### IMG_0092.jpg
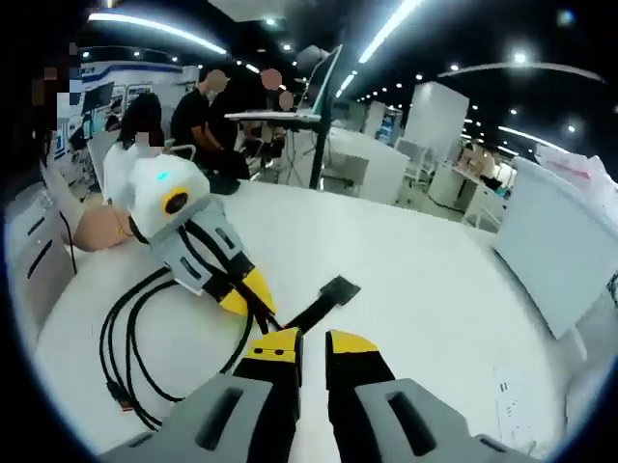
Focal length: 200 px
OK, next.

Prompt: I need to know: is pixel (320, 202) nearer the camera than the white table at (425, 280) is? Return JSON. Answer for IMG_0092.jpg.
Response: {"value": false}

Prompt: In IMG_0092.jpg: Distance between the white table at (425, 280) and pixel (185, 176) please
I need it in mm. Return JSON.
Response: {"value_mm": 328}

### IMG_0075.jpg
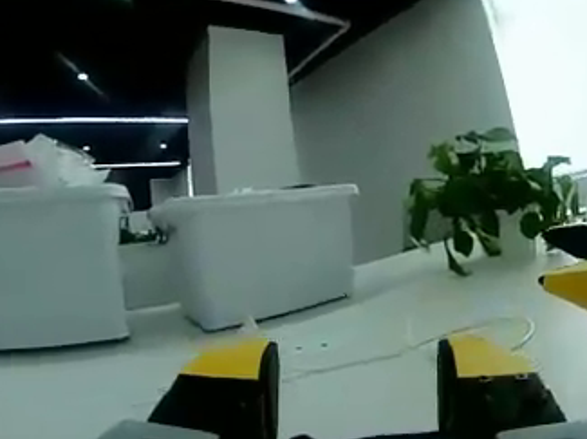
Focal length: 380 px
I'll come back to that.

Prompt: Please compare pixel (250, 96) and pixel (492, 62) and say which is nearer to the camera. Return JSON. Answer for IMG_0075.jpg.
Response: {"value": "pixel (492, 62)"}

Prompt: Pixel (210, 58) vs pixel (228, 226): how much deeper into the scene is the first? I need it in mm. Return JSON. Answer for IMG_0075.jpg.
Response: {"value_mm": 2188}

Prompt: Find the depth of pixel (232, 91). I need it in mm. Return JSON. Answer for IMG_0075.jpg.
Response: {"value_mm": 2935}

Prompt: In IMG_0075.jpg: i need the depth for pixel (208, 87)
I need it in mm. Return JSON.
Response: {"value_mm": 2878}

